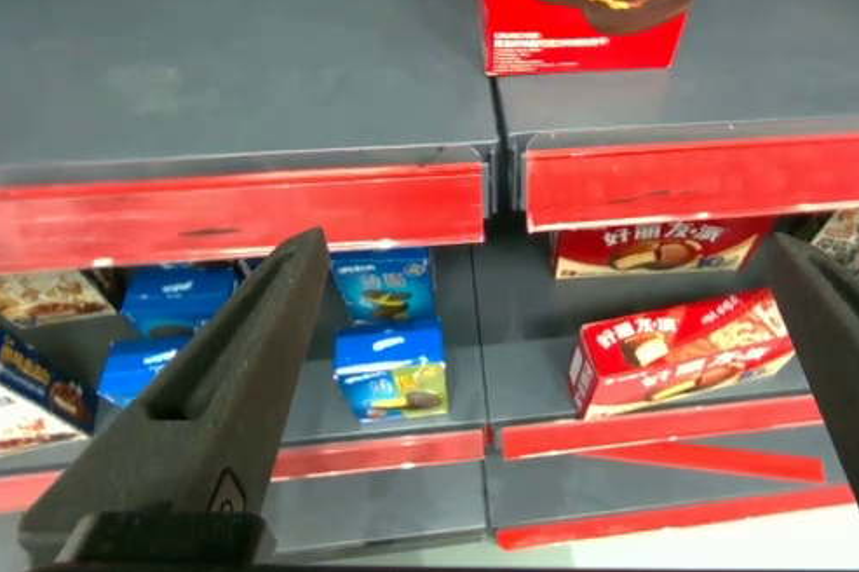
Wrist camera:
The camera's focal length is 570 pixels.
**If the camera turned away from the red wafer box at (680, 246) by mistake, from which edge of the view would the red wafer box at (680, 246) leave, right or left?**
Right

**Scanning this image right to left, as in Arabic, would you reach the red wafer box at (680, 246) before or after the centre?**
Before

